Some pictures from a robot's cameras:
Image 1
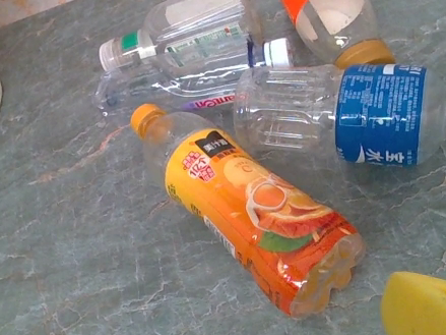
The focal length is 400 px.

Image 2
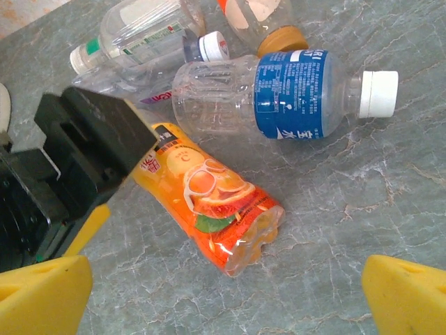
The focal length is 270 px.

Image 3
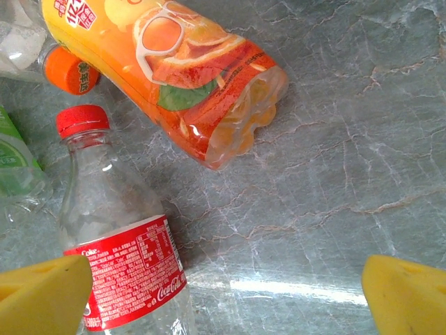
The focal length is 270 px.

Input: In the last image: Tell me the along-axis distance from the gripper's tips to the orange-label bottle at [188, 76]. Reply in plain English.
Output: 0.050 meters forward.
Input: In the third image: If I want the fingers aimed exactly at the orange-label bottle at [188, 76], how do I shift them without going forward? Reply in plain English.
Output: Just 0.016 meters to the left and 0.056 meters up.
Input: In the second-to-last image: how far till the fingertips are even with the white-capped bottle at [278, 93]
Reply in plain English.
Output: About 0.114 meters.
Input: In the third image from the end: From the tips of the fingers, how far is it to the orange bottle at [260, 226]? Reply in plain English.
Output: 0.140 meters from the fingertips.
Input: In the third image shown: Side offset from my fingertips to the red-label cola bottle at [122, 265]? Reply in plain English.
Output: Roughly 0.055 meters to the left for the red-label cola bottle at [122, 265].
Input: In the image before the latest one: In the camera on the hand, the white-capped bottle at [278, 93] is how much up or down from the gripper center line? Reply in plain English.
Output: Nudge it 0.036 meters up.
